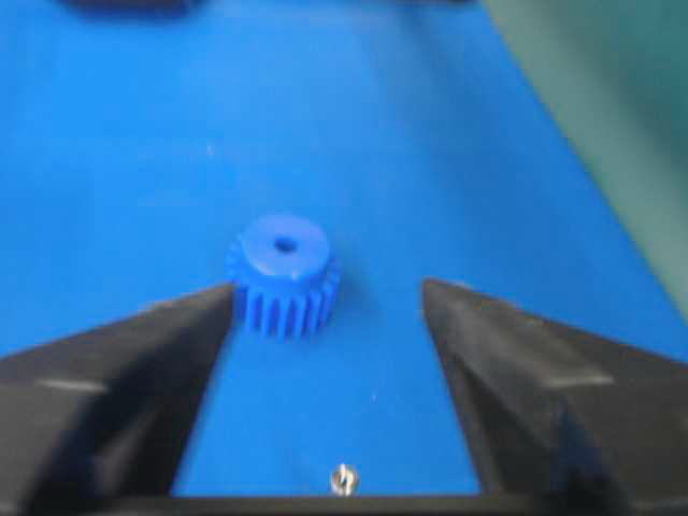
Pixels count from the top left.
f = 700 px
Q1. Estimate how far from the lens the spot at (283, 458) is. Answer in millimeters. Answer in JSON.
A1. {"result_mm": 328}

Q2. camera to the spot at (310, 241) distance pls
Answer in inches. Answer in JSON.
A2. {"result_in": 14.9}

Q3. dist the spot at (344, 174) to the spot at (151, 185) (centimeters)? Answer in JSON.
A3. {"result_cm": 13.3}

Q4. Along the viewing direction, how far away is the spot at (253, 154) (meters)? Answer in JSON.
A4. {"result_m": 0.499}

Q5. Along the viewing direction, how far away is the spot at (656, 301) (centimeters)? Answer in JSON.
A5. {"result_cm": 44.1}

